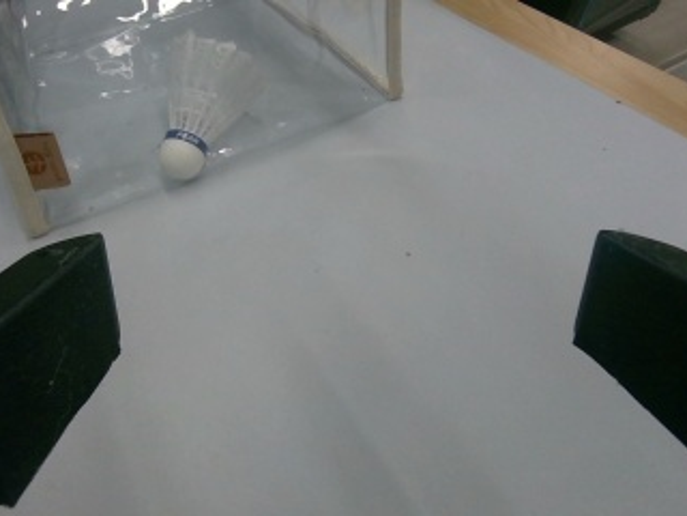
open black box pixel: can't see any open black box
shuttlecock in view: yes
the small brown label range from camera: 220 mm
